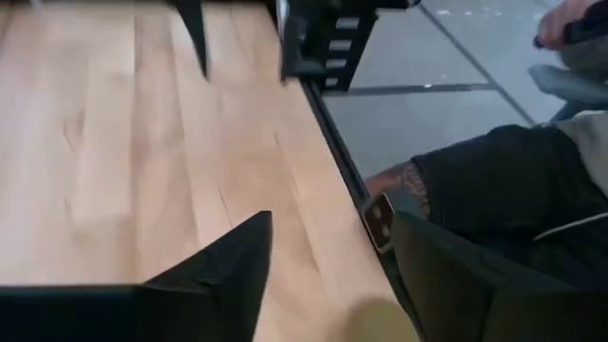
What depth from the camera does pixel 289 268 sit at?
0.258 m

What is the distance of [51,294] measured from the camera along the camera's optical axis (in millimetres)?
34

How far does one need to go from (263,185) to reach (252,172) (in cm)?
1.9

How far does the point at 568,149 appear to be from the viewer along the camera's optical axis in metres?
0.618

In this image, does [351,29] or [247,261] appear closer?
[247,261]

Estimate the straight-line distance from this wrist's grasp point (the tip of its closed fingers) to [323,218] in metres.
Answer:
0.184

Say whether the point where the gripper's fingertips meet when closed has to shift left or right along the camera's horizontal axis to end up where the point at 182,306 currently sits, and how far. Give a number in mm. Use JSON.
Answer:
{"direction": "left", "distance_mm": 29}

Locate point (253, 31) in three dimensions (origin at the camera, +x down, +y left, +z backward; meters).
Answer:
(-0.209, 0.079, -0.451)

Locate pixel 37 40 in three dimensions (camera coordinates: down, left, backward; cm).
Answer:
(-15.6, 31.3, -35.5)

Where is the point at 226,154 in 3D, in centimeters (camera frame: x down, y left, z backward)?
(-2.0, 8.1, -31.3)

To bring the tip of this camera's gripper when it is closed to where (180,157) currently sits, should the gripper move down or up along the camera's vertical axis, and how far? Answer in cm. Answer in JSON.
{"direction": "up", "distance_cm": 3.6}

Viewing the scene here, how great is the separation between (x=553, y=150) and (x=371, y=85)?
121.3 cm

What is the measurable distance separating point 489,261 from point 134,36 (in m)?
0.461

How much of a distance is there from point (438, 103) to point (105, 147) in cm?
180.7

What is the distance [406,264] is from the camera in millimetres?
94

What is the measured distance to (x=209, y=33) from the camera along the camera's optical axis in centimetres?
42.7

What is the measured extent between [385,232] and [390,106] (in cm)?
151.8

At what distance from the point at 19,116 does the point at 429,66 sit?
211.4 centimetres

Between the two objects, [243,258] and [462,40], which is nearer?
[243,258]

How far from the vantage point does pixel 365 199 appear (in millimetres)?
309

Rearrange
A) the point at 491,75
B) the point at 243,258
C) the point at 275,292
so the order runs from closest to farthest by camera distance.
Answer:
the point at 243,258 < the point at 275,292 < the point at 491,75

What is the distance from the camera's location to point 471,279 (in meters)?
0.063

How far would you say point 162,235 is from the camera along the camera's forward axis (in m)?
0.253

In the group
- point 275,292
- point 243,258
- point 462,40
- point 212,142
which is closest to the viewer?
point 243,258

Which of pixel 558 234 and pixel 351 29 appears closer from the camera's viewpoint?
pixel 351 29

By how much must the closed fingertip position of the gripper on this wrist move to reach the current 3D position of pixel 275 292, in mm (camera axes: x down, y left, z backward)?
(75, 35, -135)

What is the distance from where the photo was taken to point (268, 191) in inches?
11.71
